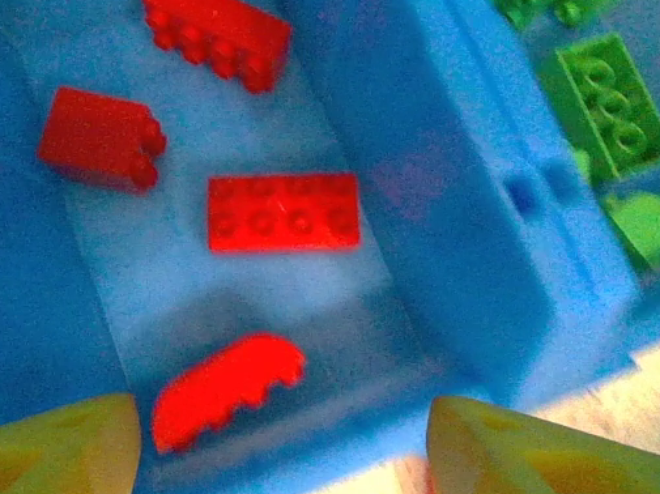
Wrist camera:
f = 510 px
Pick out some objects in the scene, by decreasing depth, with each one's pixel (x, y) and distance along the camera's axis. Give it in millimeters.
1. red toy brick: [268, 213], 212 mm
2. red toy brick: [109, 141], 205 mm
3. red toy brick: [207, 396], 187 mm

